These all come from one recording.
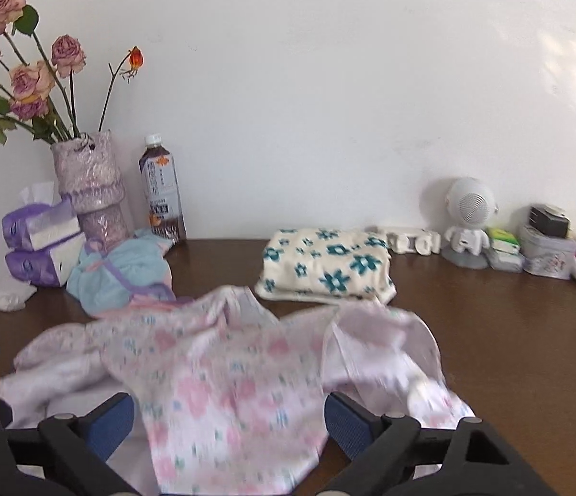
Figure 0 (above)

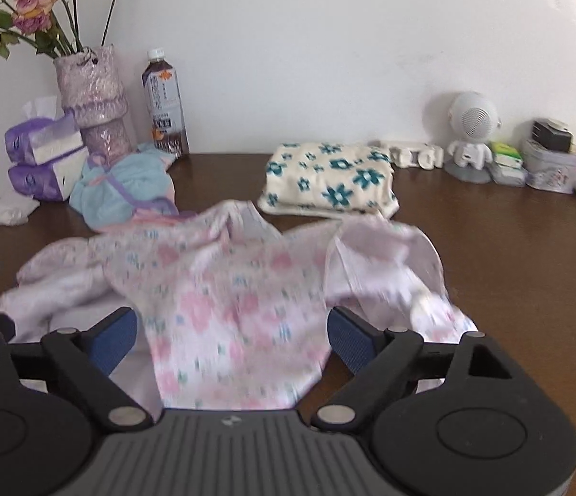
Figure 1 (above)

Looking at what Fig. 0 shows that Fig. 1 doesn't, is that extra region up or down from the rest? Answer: up
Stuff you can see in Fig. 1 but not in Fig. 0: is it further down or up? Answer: down
